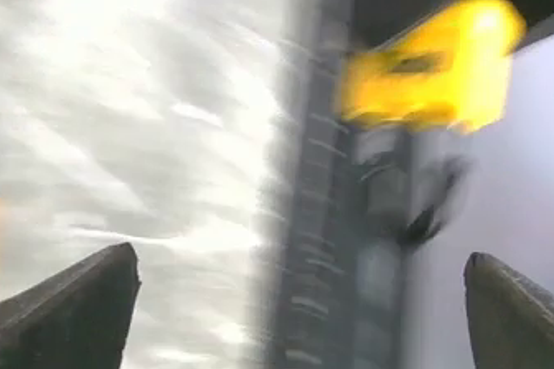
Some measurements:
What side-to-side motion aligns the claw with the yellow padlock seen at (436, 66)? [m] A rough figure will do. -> right by 0.04 m
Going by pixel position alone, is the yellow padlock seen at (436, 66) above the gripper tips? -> yes
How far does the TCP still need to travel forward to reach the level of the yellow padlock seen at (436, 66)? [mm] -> 75 mm
